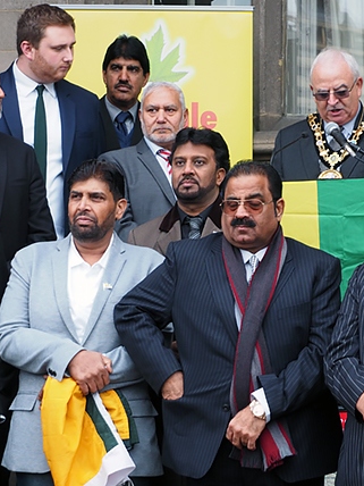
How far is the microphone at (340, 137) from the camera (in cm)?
603.5
